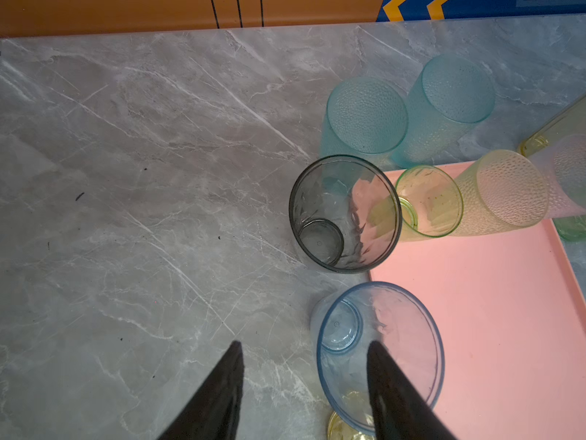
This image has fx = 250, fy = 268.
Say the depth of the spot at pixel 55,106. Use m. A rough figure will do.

0.34m

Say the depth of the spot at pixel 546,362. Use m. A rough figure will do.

0.28m

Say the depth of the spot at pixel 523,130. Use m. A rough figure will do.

0.37m

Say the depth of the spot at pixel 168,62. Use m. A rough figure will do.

0.36m

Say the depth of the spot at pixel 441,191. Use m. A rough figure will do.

0.26m

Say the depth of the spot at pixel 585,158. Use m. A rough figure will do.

0.24m

